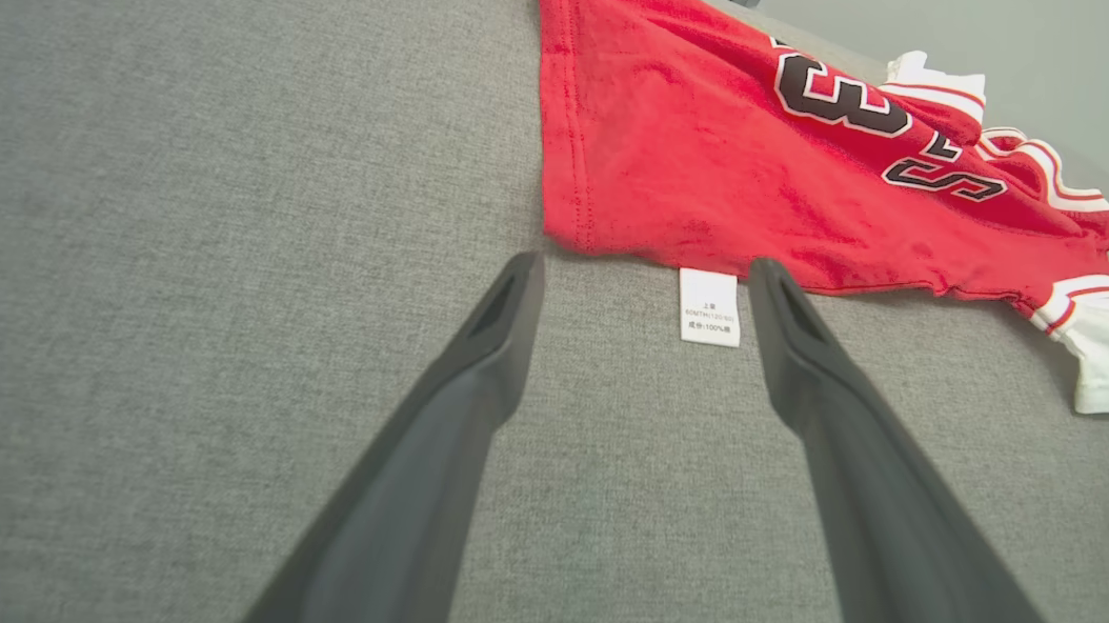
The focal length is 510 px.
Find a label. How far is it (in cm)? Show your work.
Position in the image: (709, 306)
Opposite edges: (709, 272), (709, 344)
Span in the image = 344 - 272 = 72 px
Actual span ~ 3.0 cm
Depth = focal length * actual span / span in the image = 510 * 3.0 / 72 = 21.2 cm
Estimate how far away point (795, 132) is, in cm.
28.9
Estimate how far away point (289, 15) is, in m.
0.219
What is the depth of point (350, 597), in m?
0.053
